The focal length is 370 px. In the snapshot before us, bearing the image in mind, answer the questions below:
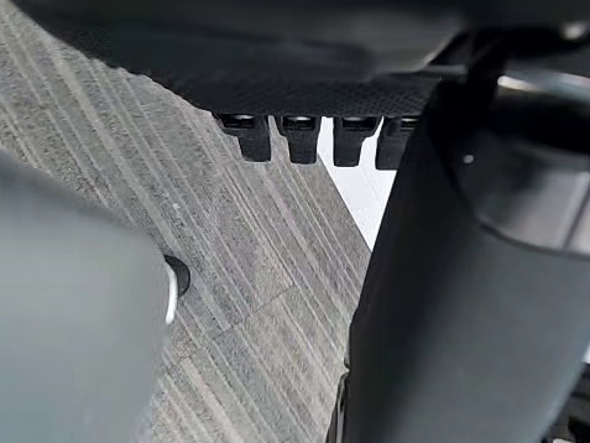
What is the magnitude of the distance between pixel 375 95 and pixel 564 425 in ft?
1.864

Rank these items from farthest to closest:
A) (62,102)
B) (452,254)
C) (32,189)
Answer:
(62,102), (32,189), (452,254)

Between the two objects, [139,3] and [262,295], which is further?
[262,295]

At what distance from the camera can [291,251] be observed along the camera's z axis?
0.574 m

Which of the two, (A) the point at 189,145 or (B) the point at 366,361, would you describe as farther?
(A) the point at 189,145

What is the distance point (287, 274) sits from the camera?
0.569 m

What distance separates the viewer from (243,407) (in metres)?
0.527

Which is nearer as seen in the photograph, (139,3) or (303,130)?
(139,3)

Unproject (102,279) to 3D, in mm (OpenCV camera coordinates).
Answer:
(-66, 20, 134)

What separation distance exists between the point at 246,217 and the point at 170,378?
0.787ft

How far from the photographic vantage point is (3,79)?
0.479 m

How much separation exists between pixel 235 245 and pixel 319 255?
13.4 cm

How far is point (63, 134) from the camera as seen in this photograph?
0.495 meters

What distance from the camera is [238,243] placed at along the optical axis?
1.805 ft

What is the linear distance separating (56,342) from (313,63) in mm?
110

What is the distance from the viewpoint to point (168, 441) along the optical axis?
19.49 inches

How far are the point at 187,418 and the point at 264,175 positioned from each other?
1.165 feet

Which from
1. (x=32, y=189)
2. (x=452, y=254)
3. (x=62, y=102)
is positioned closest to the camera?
(x=452, y=254)

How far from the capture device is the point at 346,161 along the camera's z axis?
15.5cm

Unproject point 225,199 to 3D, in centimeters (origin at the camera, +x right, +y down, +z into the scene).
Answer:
(-9.9, -3.2, 55.2)

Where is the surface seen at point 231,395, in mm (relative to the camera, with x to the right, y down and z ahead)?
(-87, 244, 525)

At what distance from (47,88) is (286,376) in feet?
1.639

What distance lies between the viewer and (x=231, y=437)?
1.705 feet
